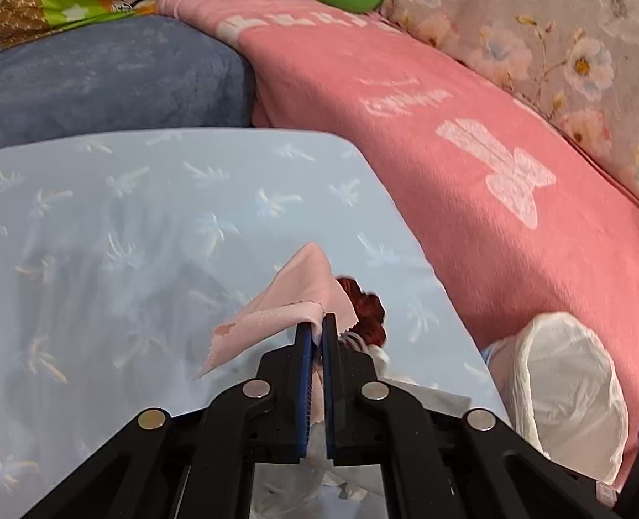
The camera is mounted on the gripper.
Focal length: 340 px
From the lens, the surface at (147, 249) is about 0.277 metres away.
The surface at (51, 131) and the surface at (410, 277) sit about 0.544 metres from each other.
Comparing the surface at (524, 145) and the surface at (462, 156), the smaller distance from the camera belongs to the surface at (462, 156).
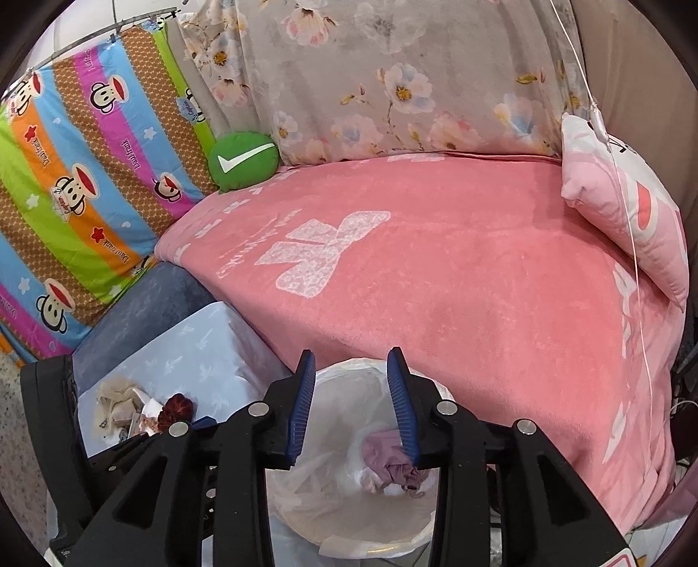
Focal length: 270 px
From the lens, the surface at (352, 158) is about 0.957 metres away.
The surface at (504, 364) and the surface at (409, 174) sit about 0.582 metres from each other.
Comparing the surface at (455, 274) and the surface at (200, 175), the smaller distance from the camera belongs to the surface at (455, 274).
